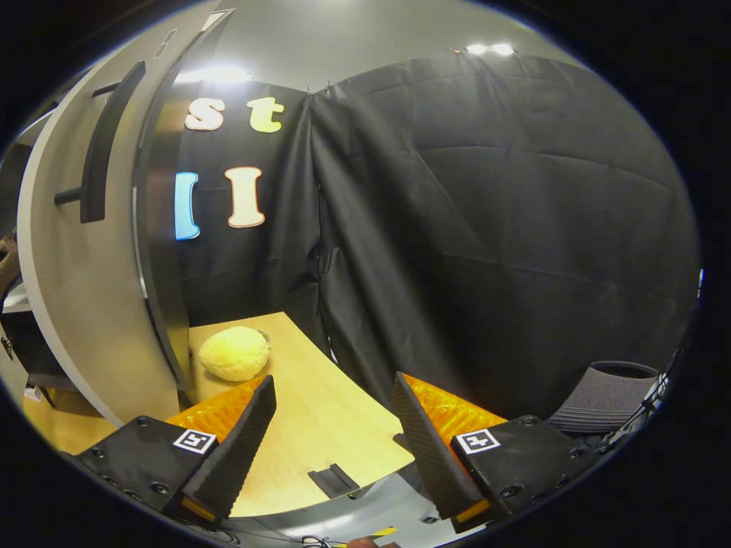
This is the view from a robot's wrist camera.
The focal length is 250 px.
Input: At which pixel can you see a wooden table, and how far away, in millimetres?
Output: x=320, y=427, 398 millimetres
Input: Give the pixel coordinates of a yellow plush.
Output: x=234, y=354
Input: Need the farther of point x=396, y=163 and point x=289, y=311 from the camera.
Output: point x=289, y=311
